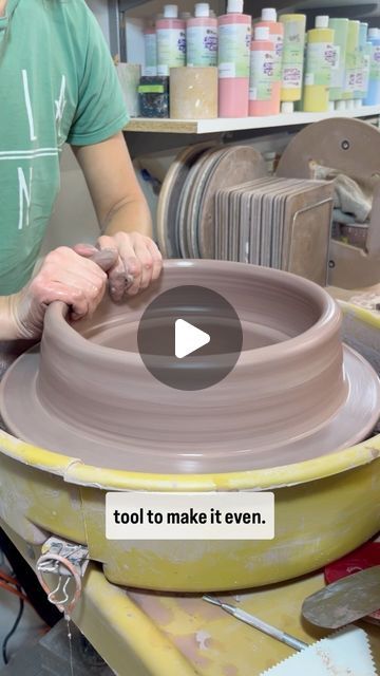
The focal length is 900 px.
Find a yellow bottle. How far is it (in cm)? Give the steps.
Location: (292, 59)
Endpoints: (289, 111), (295, 14)
Apparent span = √((295 − 289)² + (111 − 14)²) = 97 px
Actual span ≈ 19.0 cm
Distance from the camera = focal length × actual span / apparent span = 900 × 19.0 / 97 = 176.3 cm
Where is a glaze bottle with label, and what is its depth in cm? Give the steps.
Location: (278, 52)
Endpoints: (270, 7), (278, 112)
Apparent span = √((278 − 270)² + (112 − 7)²) = 105 px
Actual span ≈ 19.5 cm
Distance from the camera = focal length × actual span / apparent span = 900 × 19.5 / 105 = 167.1 cm
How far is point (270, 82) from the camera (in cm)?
167.6
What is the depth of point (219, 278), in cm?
116.8
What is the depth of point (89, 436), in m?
0.995
